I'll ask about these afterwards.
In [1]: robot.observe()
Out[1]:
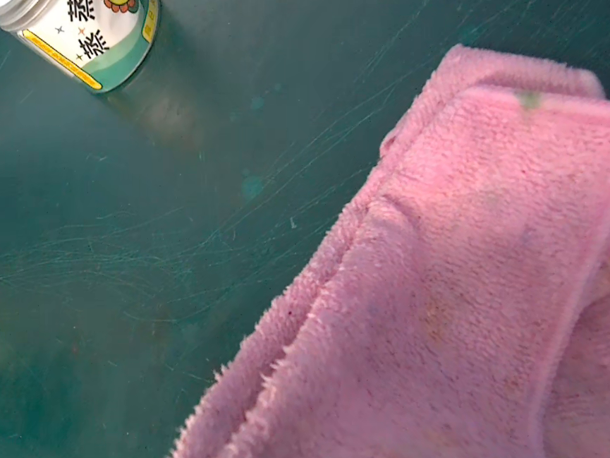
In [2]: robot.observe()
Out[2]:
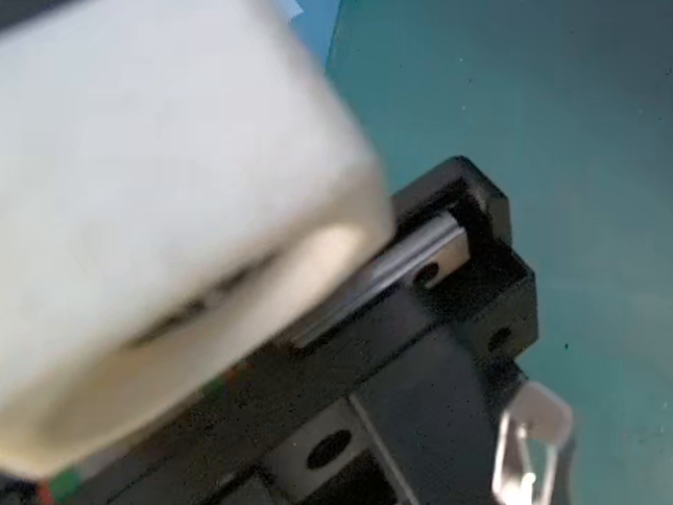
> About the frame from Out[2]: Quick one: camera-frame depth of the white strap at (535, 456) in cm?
9.4 cm
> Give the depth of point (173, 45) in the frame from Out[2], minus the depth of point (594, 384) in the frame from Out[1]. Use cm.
-10.5 cm
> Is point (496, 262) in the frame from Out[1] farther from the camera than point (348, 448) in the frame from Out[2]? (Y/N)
Y
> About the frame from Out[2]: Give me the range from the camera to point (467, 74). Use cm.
39.6 cm
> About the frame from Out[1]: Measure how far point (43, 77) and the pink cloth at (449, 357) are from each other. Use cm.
38.4 cm
